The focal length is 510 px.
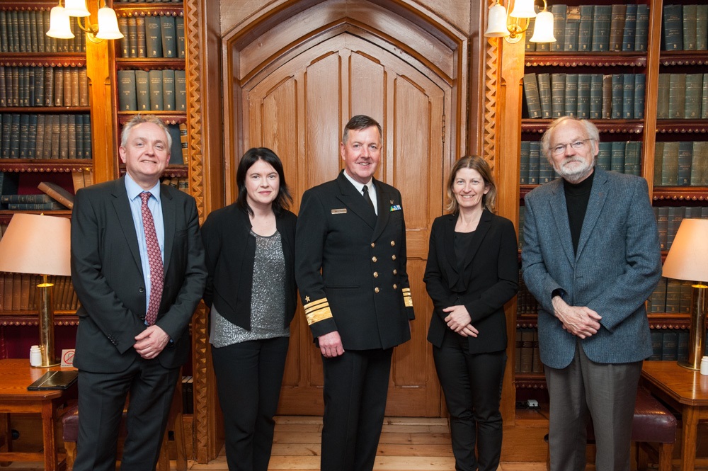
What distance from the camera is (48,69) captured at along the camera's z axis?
3049 millimetres

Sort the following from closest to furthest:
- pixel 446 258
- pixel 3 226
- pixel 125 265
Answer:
1. pixel 125 265
2. pixel 446 258
3. pixel 3 226

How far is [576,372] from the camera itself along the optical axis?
2266 millimetres

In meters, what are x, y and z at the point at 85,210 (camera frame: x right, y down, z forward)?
(-1.08, -0.10, 2.06)

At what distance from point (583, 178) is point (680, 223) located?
4.19 ft

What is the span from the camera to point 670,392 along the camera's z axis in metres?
2.56

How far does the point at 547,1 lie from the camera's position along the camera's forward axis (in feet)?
9.88

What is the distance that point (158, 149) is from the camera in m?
2.17

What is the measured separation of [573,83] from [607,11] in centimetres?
44

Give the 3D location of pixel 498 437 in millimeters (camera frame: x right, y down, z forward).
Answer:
(717, 999, 2543)

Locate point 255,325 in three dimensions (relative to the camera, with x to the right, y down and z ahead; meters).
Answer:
(-0.44, 0.41, 2.32)

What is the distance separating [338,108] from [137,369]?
2.04m

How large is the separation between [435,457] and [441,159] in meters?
1.87

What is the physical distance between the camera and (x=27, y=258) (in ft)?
8.59

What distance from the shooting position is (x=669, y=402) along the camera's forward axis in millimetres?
2904

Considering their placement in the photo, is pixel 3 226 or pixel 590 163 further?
pixel 3 226

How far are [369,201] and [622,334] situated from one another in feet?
3.98

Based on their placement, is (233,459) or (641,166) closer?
(233,459)

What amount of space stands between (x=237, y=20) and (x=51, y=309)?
1998 millimetres

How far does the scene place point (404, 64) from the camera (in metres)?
3.39

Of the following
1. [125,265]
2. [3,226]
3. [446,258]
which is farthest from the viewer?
[3,226]

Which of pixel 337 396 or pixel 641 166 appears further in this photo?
pixel 641 166

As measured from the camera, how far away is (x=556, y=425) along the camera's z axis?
2.33 meters
